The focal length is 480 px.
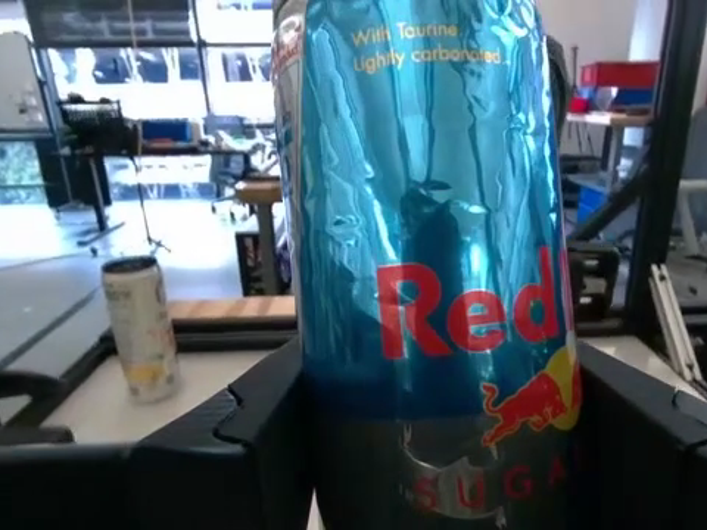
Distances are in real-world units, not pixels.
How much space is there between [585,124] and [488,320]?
4.132 meters

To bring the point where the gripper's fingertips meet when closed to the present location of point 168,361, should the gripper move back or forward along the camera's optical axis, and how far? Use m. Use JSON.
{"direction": "forward", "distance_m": 0.439}

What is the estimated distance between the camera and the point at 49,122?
376.5cm

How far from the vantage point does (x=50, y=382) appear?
0.542 m

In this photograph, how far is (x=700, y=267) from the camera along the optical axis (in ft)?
9.777

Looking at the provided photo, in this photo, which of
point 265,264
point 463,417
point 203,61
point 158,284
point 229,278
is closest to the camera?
point 463,417

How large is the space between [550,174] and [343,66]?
4.0cm

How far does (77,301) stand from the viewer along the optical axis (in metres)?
2.825

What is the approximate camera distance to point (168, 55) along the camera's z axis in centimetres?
368.4

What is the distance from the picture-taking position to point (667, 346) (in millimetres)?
573

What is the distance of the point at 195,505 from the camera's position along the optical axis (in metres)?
0.047

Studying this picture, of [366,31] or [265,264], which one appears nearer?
[366,31]

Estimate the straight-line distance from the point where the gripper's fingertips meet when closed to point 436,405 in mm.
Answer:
37

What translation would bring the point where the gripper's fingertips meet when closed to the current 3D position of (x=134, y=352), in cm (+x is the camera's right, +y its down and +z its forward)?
(-25.0, 7.3, 41.5)

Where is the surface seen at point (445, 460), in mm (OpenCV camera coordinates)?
(14, 30, 71)

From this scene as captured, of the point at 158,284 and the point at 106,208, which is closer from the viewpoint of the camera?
the point at 158,284

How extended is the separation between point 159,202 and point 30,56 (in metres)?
1.326

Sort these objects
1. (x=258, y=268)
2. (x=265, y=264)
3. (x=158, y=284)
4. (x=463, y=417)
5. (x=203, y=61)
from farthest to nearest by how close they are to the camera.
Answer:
1. (x=203, y=61)
2. (x=258, y=268)
3. (x=265, y=264)
4. (x=158, y=284)
5. (x=463, y=417)

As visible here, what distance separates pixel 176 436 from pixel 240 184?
192.0 centimetres

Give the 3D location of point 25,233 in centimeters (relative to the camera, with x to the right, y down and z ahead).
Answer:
(-246.7, -23.9, 380.0)

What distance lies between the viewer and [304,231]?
8.6cm

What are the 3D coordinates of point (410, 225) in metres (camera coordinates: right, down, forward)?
(0.009, -0.006, 0.074)

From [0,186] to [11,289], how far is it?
4.741 ft

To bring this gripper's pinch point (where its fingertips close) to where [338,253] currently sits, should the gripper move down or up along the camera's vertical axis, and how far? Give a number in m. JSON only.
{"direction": "up", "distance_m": 0.022}

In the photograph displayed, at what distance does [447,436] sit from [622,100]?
3.973 meters

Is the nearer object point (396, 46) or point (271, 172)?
point (396, 46)

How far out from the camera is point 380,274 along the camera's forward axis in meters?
0.075
